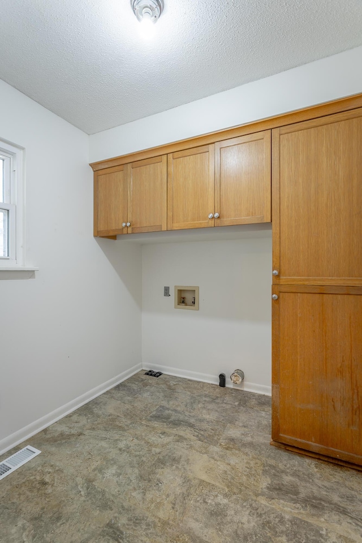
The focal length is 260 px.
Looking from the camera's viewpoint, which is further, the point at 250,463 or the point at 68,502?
the point at 250,463

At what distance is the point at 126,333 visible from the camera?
2.91m

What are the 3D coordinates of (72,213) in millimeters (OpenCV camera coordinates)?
(-957, -510, 2285)

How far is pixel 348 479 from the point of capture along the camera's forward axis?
1473 mm

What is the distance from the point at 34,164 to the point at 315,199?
79.4 inches

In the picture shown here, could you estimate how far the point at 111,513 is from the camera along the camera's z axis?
1.27m

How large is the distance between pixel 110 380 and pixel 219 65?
2.80 metres

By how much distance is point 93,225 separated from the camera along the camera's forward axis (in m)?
2.50

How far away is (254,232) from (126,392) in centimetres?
192

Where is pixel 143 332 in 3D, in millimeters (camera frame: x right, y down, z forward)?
(-453, 750, 3176)

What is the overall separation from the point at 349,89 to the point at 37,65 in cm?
192

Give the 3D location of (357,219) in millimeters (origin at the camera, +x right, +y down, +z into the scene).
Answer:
(1027, -305, 1516)

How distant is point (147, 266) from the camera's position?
3143mm

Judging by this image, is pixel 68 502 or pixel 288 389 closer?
pixel 68 502

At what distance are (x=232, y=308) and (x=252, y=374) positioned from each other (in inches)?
26.2

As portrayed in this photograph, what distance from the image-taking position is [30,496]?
1.38 meters

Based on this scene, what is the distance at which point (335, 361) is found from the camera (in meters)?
1.58

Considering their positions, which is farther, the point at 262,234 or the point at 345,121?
the point at 262,234

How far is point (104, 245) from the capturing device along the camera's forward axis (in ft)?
8.63

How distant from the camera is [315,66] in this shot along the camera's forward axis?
1.62 m

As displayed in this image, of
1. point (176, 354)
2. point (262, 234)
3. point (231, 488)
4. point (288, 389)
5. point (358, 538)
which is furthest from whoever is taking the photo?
point (176, 354)

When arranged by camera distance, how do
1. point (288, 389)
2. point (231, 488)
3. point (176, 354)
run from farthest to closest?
point (176, 354) → point (288, 389) → point (231, 488)

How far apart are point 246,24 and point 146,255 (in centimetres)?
223
